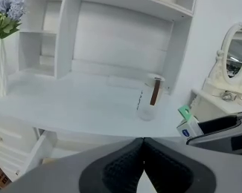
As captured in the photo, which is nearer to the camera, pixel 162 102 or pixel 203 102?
pixel 162 102

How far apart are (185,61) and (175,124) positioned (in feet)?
2.25

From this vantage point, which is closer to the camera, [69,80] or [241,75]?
[69,80]

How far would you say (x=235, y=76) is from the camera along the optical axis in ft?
2.98

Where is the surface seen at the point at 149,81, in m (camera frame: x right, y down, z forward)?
(0.087, -0.047, 0.336)

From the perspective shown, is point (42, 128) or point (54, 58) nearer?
point (42, 128)

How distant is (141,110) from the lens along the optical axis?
37.8 centimetres

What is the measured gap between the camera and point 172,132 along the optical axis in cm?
34.5

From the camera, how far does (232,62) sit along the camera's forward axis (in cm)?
86.4

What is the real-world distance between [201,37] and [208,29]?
108mm

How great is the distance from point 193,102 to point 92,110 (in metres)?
0.94

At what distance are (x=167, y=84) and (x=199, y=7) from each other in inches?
28.60

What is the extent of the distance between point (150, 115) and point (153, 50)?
0.59 metres

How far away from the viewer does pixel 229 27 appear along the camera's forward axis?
67.1 centimetres

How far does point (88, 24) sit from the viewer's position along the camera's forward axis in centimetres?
68.3

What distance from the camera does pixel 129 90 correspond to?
630 mm

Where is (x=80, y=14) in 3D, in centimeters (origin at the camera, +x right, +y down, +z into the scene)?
(-29.6, -55.2, 64.9)

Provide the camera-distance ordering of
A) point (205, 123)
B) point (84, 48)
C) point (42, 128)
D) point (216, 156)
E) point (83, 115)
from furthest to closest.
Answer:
point (84, 48)
point (83, 115)
point (42, 128)
point (205, 123)
point (216, 156)

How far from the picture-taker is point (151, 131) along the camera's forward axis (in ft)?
1.12

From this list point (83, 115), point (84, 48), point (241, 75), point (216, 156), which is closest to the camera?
point (216, 156)

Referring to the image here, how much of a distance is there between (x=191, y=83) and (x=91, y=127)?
97.4cm

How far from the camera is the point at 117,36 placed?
72.3cm

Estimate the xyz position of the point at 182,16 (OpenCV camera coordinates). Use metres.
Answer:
(0.354, -0.482, 0.502)
